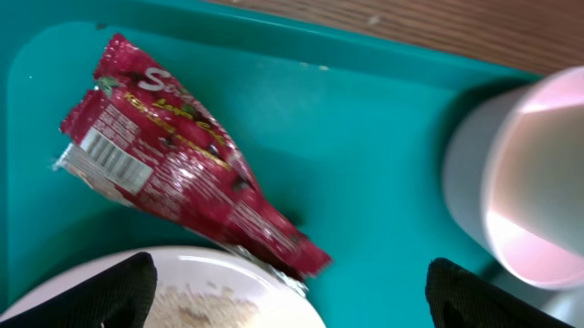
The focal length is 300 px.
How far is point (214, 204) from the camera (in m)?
0.138
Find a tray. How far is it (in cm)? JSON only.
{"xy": [339, 104], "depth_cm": 17.0}
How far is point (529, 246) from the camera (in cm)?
15.3
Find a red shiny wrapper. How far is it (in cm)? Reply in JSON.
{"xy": [152, 153], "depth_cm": 12.7}
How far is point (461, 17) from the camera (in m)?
0.180
